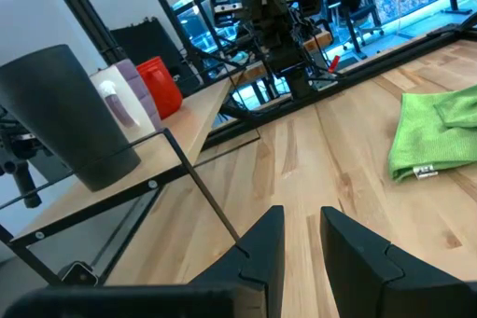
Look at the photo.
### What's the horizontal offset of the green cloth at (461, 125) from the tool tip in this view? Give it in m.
0.201m to the right

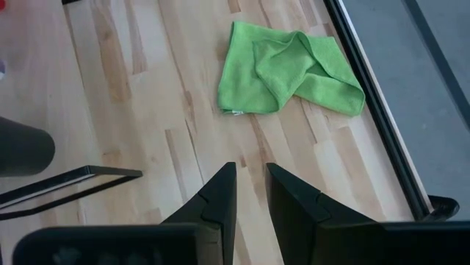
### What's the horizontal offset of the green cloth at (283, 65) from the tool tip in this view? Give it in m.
0.085m to the right

